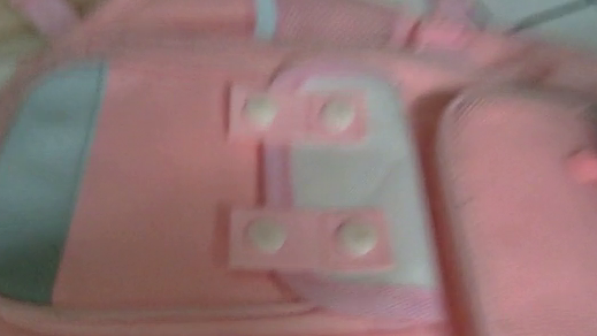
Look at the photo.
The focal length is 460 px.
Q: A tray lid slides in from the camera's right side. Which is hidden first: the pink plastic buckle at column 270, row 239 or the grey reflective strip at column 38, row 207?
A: The pink plastic buckle.
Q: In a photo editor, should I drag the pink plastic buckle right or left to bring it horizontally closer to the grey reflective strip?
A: Left.
